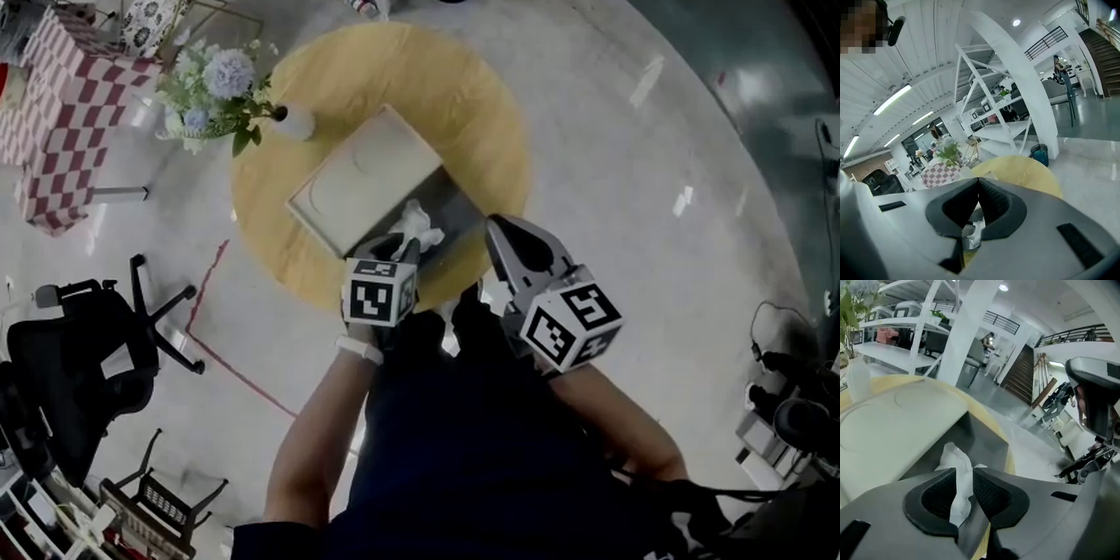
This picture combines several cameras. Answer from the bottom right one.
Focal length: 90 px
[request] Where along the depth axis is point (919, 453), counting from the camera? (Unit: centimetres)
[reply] 8.9cm
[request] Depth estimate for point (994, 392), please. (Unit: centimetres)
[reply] 223.7cm
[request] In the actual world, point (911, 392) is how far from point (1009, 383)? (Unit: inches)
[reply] 135.1in
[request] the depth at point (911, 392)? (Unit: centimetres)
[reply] 14.2cm
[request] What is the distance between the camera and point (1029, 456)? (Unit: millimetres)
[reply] 1213mm
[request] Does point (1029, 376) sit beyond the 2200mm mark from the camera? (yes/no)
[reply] yes
